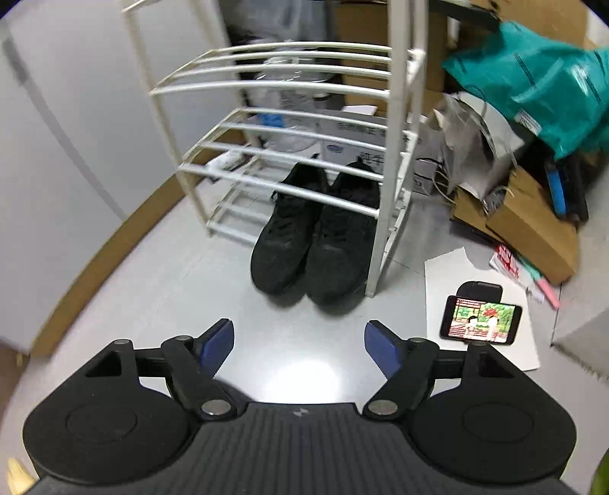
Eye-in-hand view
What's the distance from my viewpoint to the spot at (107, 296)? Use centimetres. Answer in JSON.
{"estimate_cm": 62.1}

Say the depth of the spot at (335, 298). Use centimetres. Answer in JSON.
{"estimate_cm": 46.3}

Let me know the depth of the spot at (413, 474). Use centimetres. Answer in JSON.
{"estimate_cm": 3.5}

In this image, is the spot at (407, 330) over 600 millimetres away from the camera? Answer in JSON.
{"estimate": false}

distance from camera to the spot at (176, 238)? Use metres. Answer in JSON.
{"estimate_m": 0.687}

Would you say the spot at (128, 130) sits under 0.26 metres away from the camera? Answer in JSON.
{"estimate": false}

